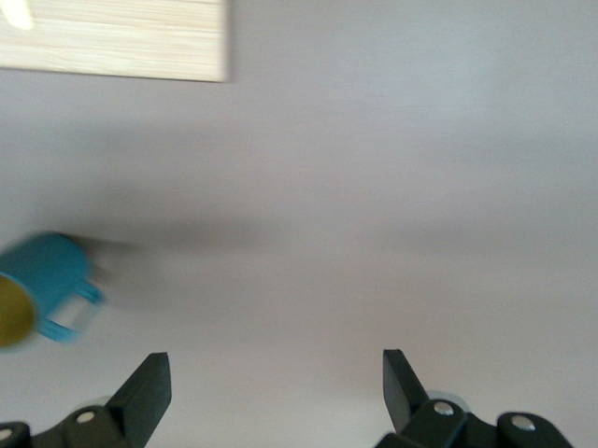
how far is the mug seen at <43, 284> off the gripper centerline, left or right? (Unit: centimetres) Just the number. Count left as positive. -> +21
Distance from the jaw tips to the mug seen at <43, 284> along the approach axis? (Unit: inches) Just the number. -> 6
